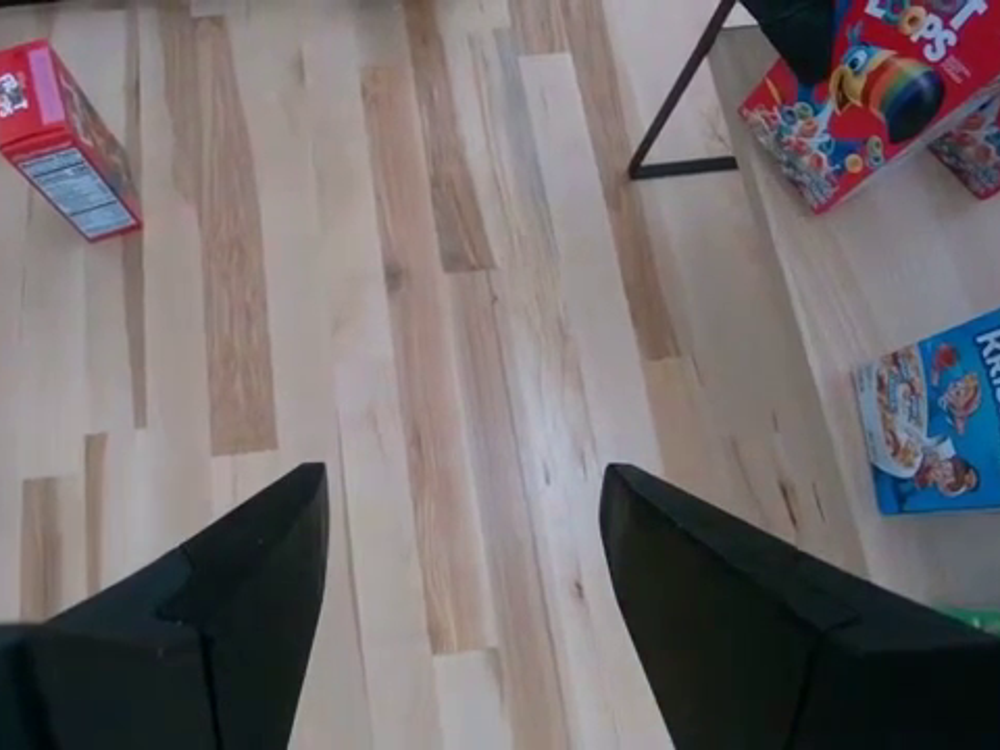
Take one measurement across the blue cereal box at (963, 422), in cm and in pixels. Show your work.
True size ≈ 7.3 cm
Edge pixels: (958, 326), (968, 509)
Apparent size = √((968 − 958)² + (509 − 326)²) = 183 px
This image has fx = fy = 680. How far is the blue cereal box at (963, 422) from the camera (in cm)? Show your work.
Distance = focal length × true size / apparent size = 680 × 7.3 / 183 = 27.1 cm
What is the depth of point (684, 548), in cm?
7.9
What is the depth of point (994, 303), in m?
0.34
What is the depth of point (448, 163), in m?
0.53
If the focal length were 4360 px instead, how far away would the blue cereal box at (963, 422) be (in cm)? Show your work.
Distance = focal length × true size / apparent size = 4360 × 7.3 / 183 = 173.9 cm
